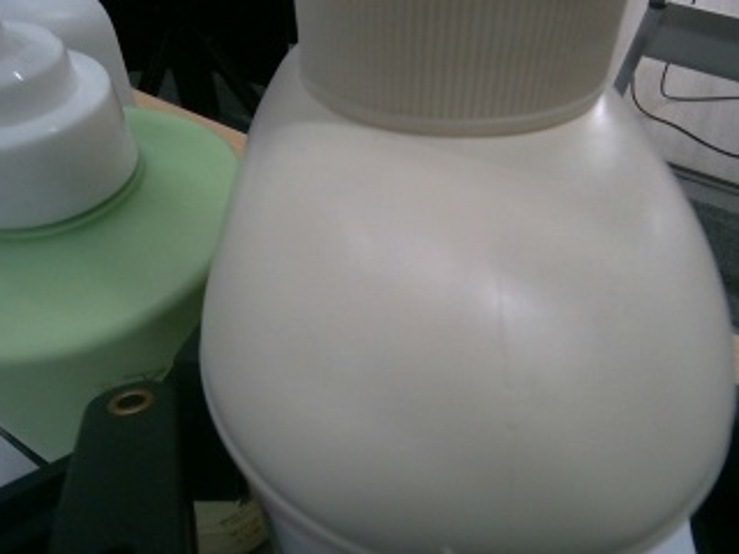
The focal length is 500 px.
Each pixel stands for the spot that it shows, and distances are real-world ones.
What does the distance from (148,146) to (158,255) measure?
0.109ft

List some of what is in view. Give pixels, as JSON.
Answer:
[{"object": "cream bottle", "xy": [472, 322]}]

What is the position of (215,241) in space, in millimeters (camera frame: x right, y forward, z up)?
(-31, 102, 7)

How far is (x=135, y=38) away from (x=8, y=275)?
160.1cm

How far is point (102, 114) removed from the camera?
9.2 cm

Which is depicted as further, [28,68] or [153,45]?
[153,45]

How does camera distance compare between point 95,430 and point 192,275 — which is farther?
point 192,275

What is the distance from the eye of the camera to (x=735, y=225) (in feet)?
4.273

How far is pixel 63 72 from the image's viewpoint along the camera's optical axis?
8.8 centimetres

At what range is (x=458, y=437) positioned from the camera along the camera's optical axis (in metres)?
0.056

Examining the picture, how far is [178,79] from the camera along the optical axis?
4.594 feet

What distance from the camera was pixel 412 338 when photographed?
2.31 inches

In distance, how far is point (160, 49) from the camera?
4.319 ft

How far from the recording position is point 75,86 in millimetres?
90

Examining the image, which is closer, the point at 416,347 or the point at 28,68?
the point at 416,347

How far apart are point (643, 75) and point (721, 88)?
0.260 m

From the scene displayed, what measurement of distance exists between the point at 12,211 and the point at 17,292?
15 millimetres

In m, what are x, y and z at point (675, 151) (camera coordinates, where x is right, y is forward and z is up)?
(0.920, 1.496, 0.378)
